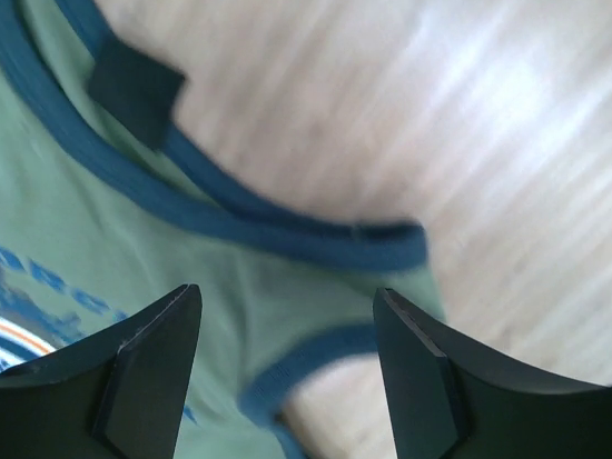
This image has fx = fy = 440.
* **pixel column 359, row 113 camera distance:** 19.4cm
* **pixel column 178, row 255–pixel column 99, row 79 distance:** 8.7cm
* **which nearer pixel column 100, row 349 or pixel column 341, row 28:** pixel column 100, row 349
